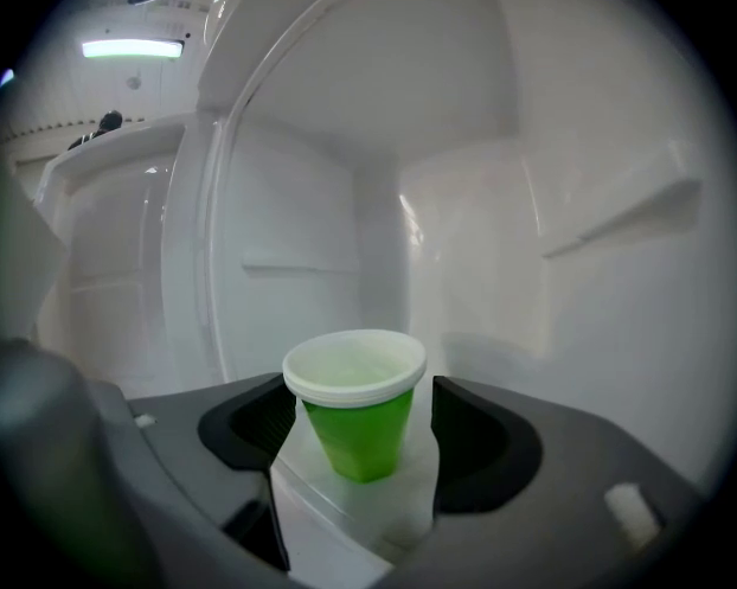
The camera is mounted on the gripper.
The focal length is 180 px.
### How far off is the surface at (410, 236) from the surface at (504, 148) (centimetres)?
13cm

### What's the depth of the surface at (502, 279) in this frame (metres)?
0.13m

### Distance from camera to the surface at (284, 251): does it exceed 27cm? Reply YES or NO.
NO

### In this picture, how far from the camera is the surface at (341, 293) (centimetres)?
20cm

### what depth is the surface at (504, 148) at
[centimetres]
12cm

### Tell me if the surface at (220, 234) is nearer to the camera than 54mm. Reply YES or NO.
NO

